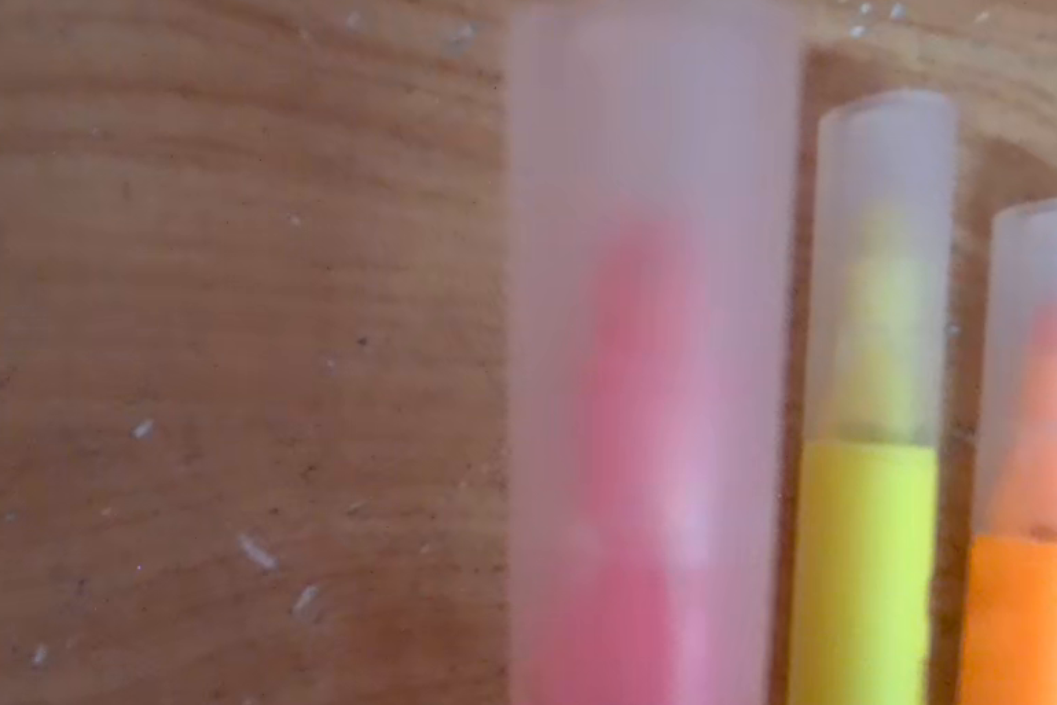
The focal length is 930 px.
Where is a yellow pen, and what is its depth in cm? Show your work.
Position in the image: (883, 142)
Endpoints: (789, 672), (925, 679)
Size in the image = sqrt((925 - 789)**2 + (679 - 672)**2) = 136 px
Real size ~ 1.4 cm
Depth = focal length * real size / size in the image = 930 * 1.4 / 136 = 9.6 cm
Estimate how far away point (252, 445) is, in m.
0.107
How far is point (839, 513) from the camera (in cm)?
10.2
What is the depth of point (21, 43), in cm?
10.5
